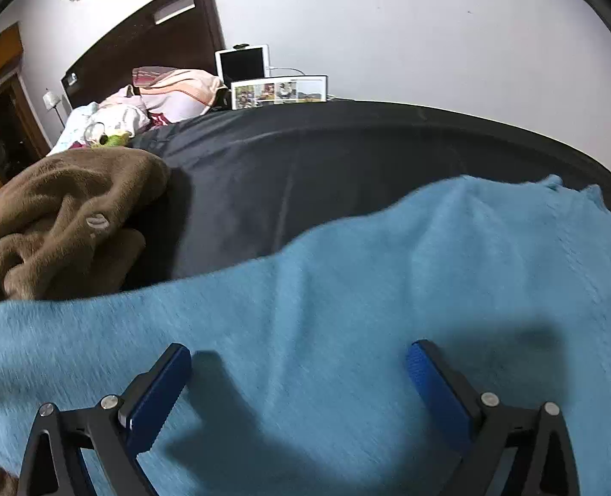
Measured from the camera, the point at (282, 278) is 0.133 m away.
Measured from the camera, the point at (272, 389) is 0.098 m away.
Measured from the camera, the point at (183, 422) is 0.087 m away.
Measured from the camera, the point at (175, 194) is 0.214 m away.
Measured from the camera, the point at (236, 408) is 0.094 m away.
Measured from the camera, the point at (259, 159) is 0.230 m away.
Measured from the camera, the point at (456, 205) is 0.154 m away.
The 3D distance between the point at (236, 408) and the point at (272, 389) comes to 0.019 m.
